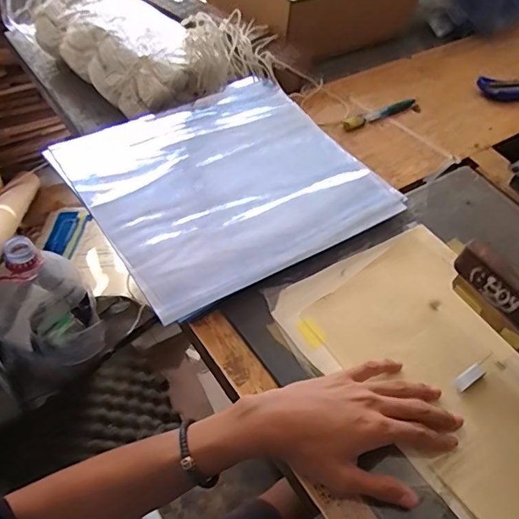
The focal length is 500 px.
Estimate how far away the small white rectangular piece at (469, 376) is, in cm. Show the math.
Edge pixels: (455, 388), (482, 367)
Actual span: about 3.1 cm
Span in the image = sqrt((482 - 455)^2 + (388 - 367)^2) = 34 px
Distance = focal length * actual span / span in the image = 500 * 3.1 / 34 = 45.6 cm
